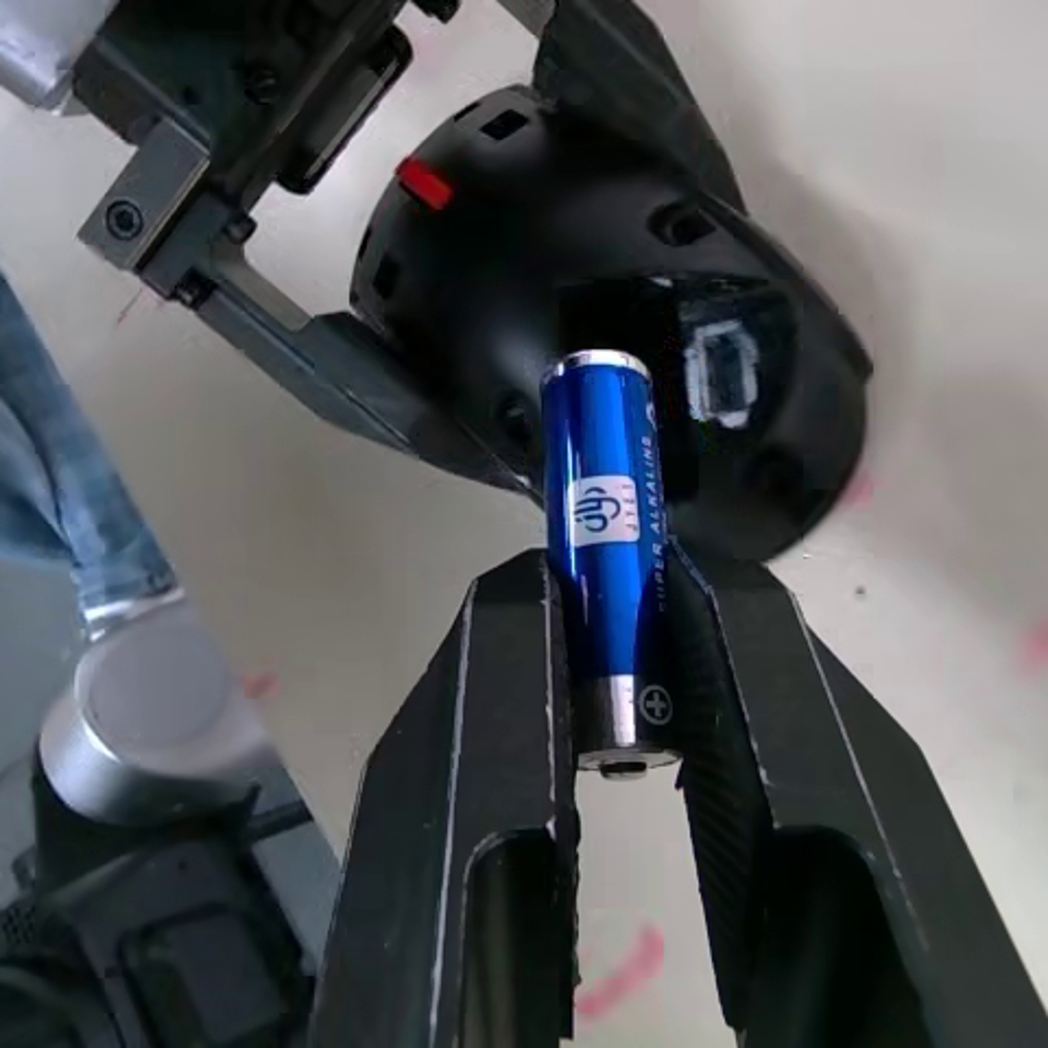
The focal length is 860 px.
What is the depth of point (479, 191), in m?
0.148
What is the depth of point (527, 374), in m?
0.140
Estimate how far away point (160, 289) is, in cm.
13.6
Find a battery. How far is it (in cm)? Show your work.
Pixel: (603, 496)
Endpoints: (551, 566), (665, 560)
Apparent size = sqrt((665 - 551)^2 + (566 - 560)^2) = 114 px
Real size ≈ 1.2 cm
Depth = focal length * real size / apparent size = 860 * 1.2 / 114 = 9.1 cm
